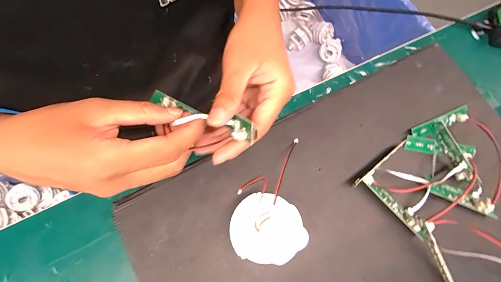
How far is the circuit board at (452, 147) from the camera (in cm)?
29.9
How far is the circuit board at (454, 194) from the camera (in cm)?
29.2
